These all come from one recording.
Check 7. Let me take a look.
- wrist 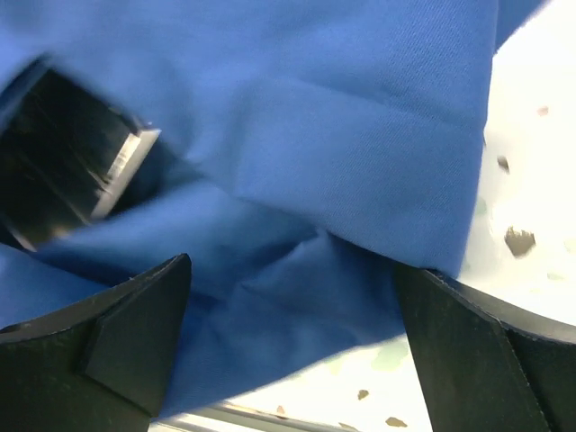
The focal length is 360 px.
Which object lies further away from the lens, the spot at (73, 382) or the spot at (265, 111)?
spot at (265, 111)
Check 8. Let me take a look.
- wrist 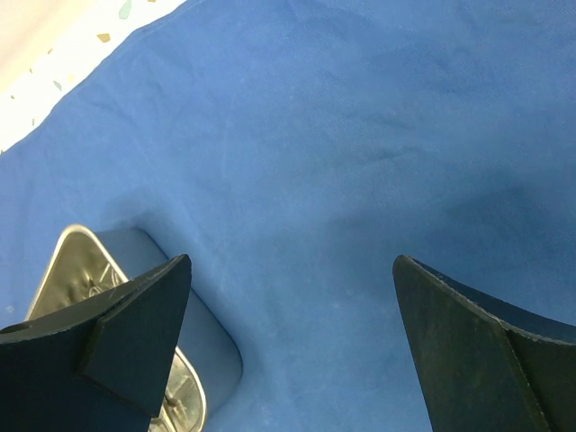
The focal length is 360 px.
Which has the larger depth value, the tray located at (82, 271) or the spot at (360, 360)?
tray located at (82, 271)
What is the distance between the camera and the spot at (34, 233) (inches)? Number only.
13.3
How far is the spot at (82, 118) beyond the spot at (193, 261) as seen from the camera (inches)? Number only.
1.6
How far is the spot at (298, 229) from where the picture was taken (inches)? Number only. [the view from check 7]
5.9
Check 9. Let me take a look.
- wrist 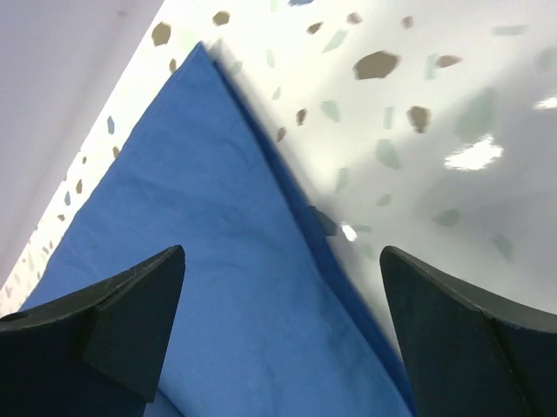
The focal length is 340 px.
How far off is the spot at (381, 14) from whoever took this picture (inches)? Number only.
6.1
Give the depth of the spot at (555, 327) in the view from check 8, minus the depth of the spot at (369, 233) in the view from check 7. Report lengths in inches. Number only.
-2.2
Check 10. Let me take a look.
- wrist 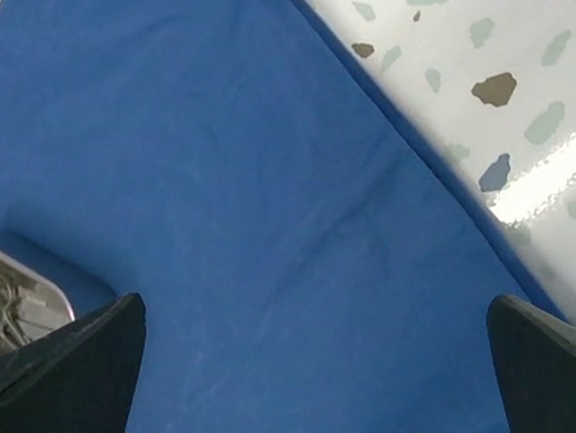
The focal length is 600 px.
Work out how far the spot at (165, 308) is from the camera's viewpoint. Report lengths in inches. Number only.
14.5
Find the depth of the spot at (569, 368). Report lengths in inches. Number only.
3.9
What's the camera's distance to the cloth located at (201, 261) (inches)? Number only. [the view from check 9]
9.6
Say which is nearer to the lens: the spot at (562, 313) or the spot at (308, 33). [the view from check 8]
spot at (562, 313)
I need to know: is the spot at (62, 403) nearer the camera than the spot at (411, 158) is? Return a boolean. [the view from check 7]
True
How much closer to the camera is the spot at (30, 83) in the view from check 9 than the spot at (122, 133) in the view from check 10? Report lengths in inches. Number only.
4.7
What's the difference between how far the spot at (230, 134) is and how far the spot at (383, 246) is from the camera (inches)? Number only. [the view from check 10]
1.8
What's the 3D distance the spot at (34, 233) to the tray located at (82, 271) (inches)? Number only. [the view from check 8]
4.6
